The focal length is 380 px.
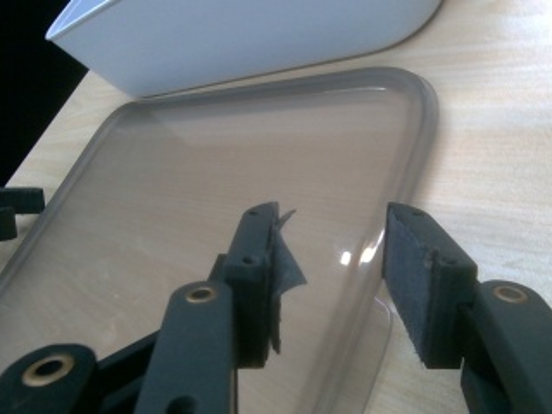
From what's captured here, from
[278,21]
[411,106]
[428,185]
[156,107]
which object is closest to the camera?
[428,185]

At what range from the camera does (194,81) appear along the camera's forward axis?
0.919ft

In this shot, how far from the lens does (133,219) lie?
0.247 meters

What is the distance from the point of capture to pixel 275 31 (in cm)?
20.0

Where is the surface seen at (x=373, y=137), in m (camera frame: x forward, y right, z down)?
(0.161, 0.043, -0.031)

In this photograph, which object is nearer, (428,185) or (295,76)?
(428,185)

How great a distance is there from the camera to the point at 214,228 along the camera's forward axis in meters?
0.195

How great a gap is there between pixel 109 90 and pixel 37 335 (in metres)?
0.263

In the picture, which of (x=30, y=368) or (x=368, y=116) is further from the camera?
(x=368, y=116)

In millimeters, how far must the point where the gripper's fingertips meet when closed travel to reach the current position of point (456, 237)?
45

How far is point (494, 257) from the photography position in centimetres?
11.1

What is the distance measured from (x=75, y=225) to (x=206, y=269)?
16.5 centimetres

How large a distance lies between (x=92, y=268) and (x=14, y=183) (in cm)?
27.3

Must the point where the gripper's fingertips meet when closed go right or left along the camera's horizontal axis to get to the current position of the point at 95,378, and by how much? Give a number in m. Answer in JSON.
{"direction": "left", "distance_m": 0.043}

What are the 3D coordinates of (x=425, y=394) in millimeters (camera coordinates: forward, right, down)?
(104, 43, 53)

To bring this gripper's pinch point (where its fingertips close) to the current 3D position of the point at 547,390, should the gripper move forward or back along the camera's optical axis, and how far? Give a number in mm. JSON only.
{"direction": "back", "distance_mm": 66}

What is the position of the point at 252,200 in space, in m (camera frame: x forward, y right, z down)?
(0.188, -0.011, -0.003)

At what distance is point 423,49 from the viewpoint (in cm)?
17.0

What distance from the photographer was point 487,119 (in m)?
0.134

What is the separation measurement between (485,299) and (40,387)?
0.236 ft

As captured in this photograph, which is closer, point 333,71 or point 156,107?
point 333,71

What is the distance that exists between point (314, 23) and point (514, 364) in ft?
0.577

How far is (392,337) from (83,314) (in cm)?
18.9

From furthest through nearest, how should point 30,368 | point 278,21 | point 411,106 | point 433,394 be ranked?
point 278,21
point 411,106
point 433,394
point 30,368

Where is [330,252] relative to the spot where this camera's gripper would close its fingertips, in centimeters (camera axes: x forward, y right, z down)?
(3.4, 0.6, 0.9)

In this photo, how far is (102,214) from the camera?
0.906ft

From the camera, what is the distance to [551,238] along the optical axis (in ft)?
0.342
